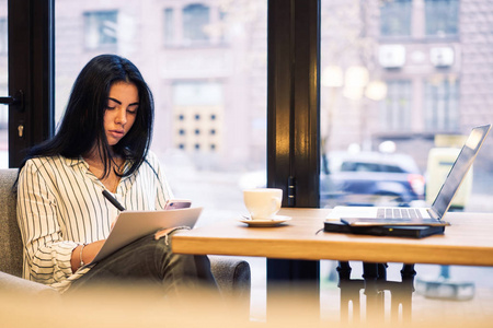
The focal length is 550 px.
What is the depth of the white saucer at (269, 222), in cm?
126.3
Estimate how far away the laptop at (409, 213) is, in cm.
128.5
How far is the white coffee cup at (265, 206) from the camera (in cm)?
127.9
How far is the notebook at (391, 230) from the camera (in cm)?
108.6
